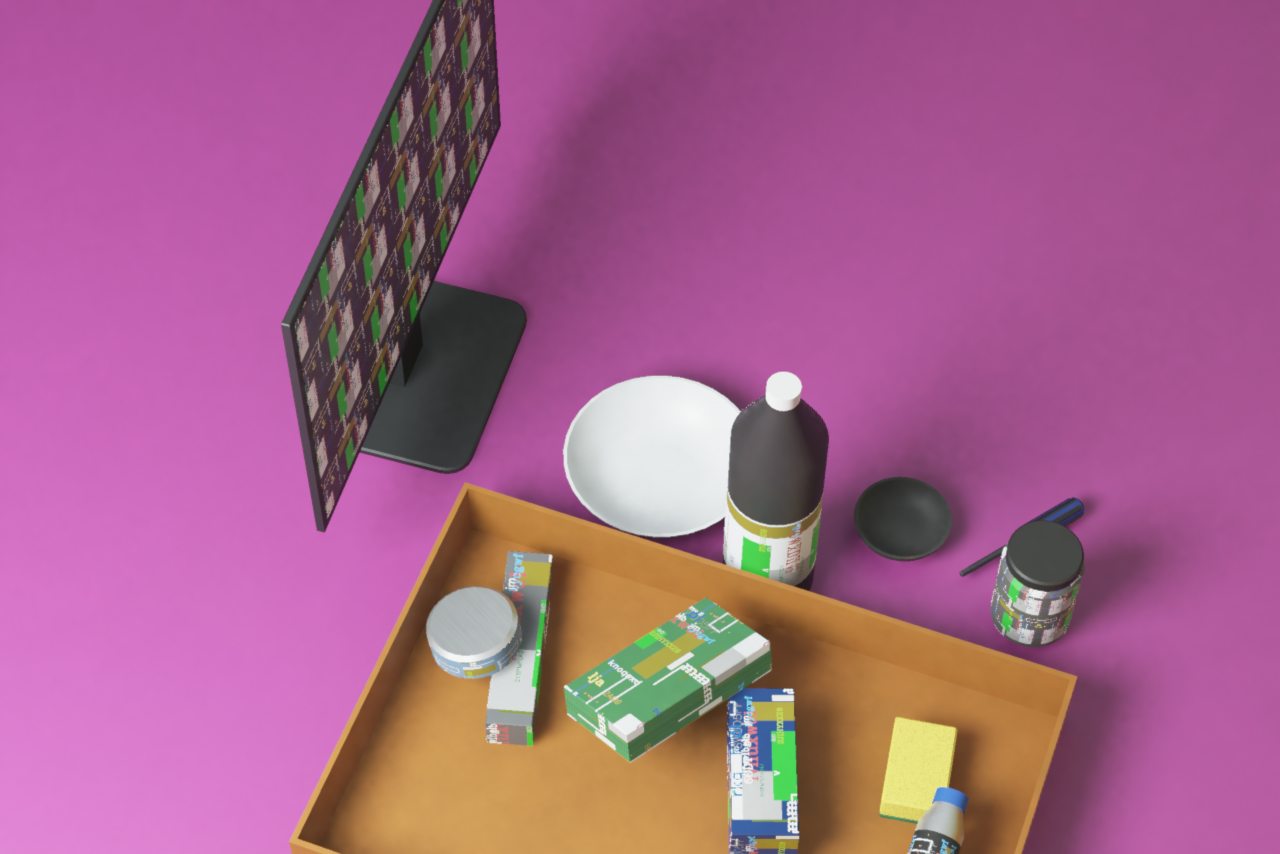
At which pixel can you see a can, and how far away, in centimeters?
(474, 632), 244.6 centimeters

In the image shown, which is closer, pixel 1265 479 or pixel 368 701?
pixel 368 701

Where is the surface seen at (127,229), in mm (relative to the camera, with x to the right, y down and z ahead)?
(-538, -207, 2810)

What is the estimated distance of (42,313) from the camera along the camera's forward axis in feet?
9.012

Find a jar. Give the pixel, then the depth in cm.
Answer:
(1037, 583), 243.8 cm

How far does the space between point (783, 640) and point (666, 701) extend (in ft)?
0.668

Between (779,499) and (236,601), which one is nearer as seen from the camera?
(779,499)

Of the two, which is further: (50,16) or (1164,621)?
(50,16)

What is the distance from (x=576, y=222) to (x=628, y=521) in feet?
1.264

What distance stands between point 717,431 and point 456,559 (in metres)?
0.290

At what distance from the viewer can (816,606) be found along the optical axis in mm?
2482

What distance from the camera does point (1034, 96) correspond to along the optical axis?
2.922 metres

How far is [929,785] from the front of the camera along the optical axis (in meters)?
2.407

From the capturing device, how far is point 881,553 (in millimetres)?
2558

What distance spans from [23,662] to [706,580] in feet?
2.119

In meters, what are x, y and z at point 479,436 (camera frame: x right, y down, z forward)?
(-0.159, 0.009, 2.653)

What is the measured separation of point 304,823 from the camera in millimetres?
2340

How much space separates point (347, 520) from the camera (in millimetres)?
2606

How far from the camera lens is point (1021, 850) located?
232.9cm
